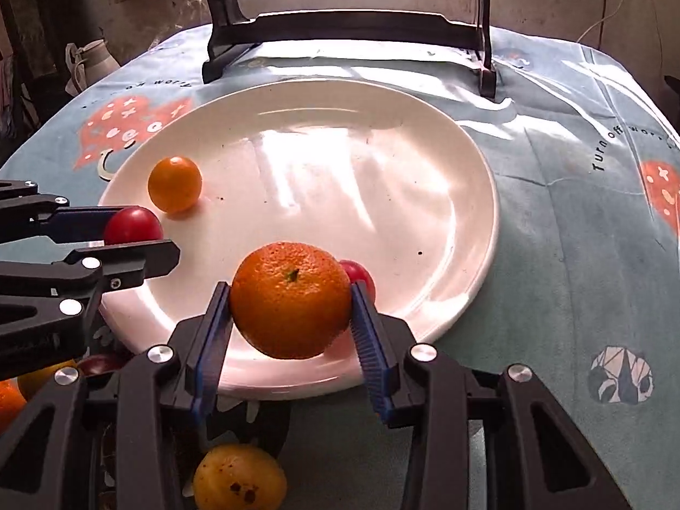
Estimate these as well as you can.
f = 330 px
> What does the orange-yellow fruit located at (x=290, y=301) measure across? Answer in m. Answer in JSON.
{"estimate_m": 0.04}
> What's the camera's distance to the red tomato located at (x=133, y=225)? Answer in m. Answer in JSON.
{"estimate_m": 0.14}
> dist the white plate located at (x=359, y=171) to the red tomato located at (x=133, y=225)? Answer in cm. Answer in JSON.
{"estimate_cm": 15}
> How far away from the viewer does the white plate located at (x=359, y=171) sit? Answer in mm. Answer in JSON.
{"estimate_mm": 231}
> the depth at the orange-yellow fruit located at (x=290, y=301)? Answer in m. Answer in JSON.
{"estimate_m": 0.10}
